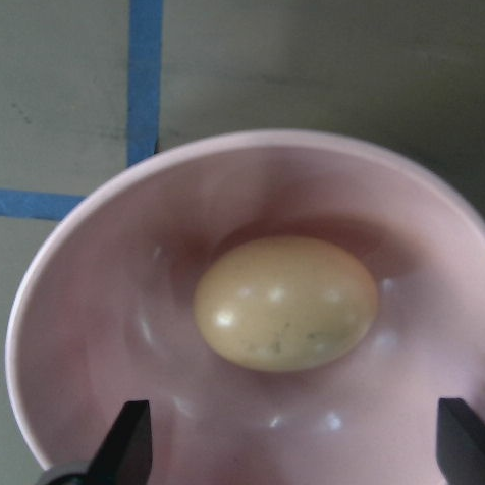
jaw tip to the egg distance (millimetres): 46
